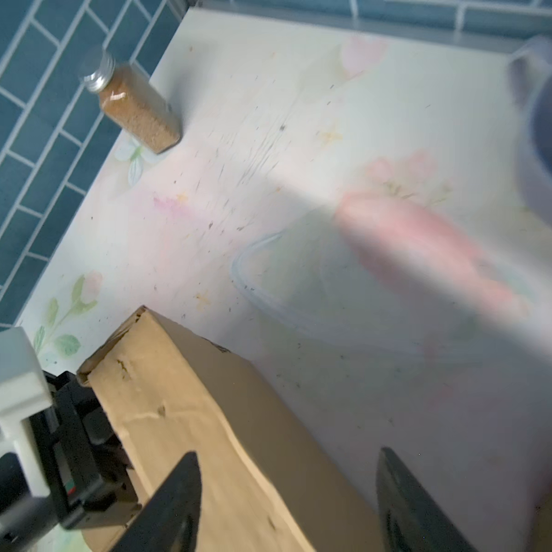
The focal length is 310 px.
**In the image, is the cardboard at pixel (182, 395) up or down from the spice jar?
1: down
2: up**
1

**Which way — left or right — should the gripper slide to avoid the spice jar?
1: right
2: left**
1

**Looking across the image horizontally, which side of the gripper fingers is the cardboard at pixel (182, 395) on?
1: left
2: right**
1

